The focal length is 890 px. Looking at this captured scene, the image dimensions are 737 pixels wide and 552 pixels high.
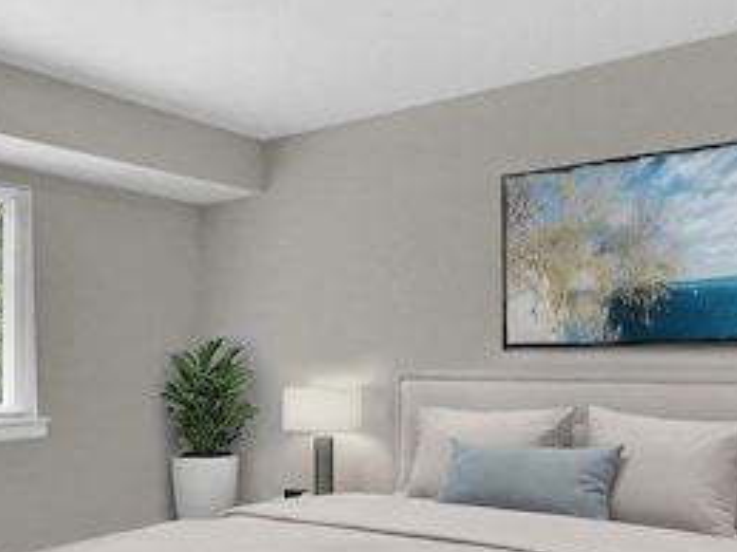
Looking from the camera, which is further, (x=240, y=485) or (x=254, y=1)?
(x=240, y=485)

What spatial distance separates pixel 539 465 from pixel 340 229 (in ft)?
6.48

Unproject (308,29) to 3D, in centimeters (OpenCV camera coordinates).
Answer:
(-27, -99, 375)

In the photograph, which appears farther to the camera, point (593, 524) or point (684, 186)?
point (684, 186)

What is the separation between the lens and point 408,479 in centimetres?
452

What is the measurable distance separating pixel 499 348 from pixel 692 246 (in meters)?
0.94

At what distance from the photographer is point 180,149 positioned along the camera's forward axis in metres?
4.73

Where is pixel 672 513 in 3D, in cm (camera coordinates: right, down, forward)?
(106, 87, 344)

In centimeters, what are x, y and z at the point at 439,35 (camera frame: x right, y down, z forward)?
(25, -98, 395)

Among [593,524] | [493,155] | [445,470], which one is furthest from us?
[493,155]

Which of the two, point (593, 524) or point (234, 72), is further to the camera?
point (234, 72)

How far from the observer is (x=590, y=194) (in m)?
4.45

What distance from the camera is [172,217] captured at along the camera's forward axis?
17.6 feet

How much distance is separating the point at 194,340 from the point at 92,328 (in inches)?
34.3

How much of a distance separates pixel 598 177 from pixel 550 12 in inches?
36.2

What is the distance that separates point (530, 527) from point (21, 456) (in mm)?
2523

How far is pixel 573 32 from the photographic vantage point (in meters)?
4.05

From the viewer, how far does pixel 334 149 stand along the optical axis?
204 inches

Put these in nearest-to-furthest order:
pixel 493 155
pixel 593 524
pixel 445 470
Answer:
pixel 593 524
pixel 445 470
pixel 493 155

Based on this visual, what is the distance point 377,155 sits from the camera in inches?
198

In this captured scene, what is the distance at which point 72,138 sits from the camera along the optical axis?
13.3 ft

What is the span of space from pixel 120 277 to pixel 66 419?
0.90m

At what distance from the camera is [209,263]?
5551 millimetres
